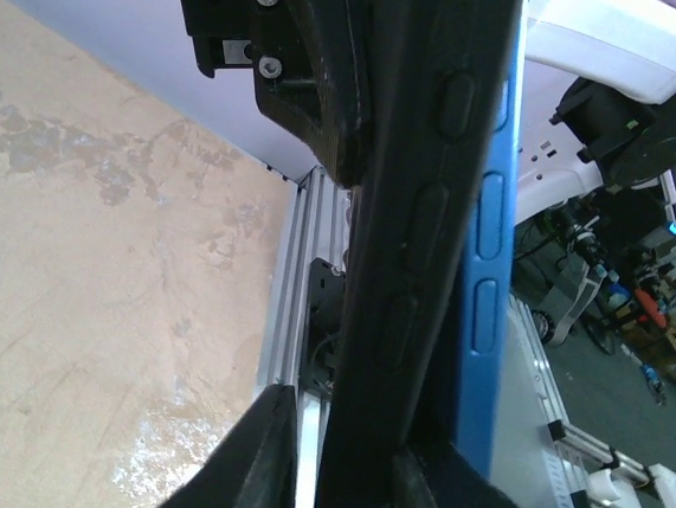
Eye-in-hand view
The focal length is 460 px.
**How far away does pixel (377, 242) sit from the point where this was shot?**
60 millimeters.

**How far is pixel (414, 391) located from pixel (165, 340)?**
397 millimeters.

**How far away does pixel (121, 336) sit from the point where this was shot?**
395 millimeters.

